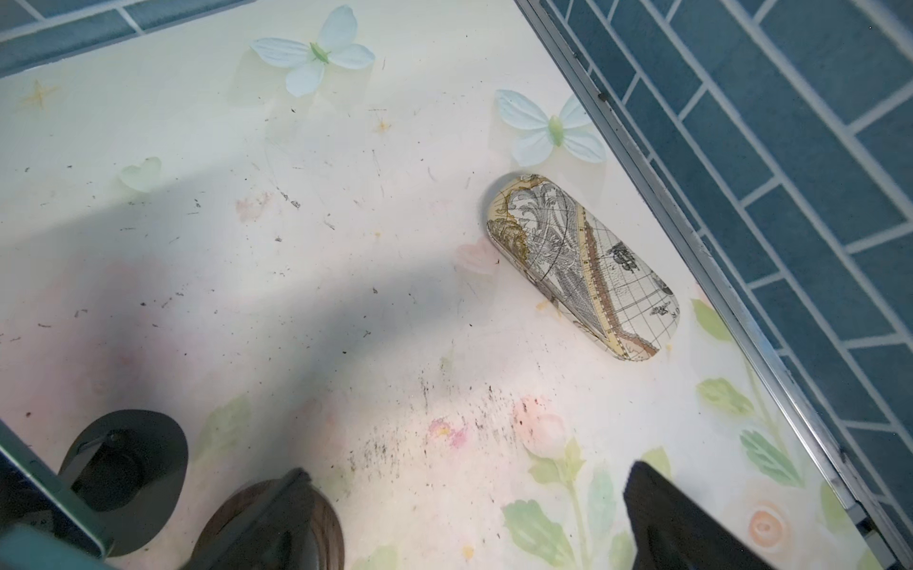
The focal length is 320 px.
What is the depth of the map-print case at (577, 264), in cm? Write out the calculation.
Real size ≈ 15.5 cm
Edge pixels: (498, 192), (662, 342)
Size in pixels = √((662 - 498)² + (342 - 192)²) = 222 px
Depth = focal length · real size / size in pixels = 320 · 15.5 / 222 = 22.3 cm
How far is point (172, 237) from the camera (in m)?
0.263
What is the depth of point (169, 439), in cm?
22.3
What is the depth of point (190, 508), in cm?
21.3
